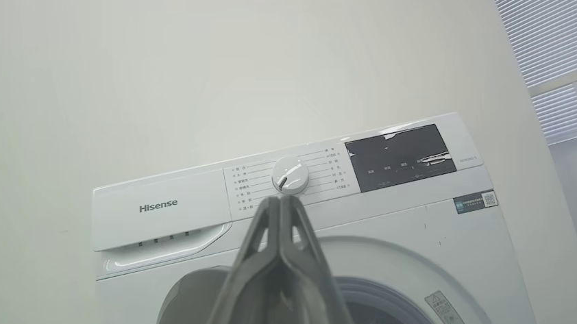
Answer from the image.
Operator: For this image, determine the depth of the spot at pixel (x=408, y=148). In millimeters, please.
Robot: The spot at pixel (x=408, y=148) has a depth from the camera of 529 millimeters.
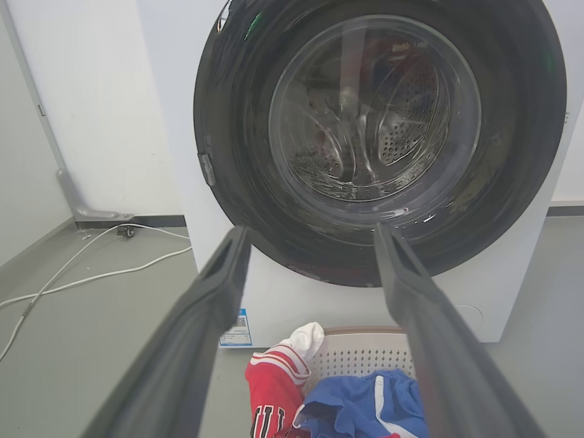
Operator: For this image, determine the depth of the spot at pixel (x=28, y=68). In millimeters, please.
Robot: The spot at pixel (x=28, y=68) has a depth from the camera of 1011 millimeters.
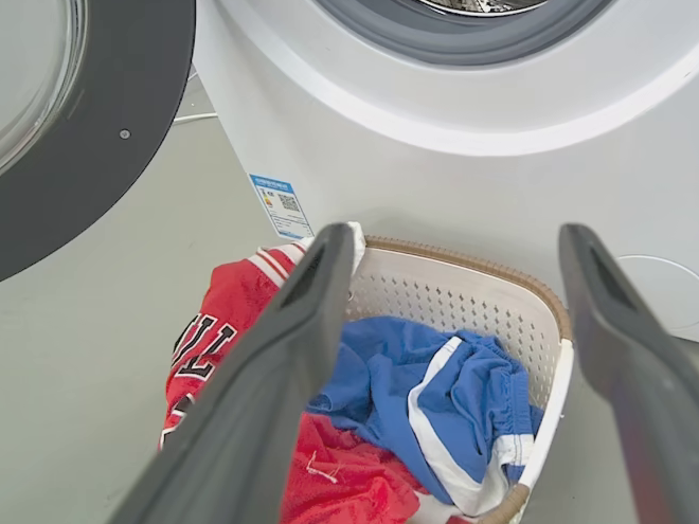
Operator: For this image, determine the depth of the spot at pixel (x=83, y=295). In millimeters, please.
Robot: The spot at pixel (x=83, y=295) has a depth from the camera of 863 millimeters.
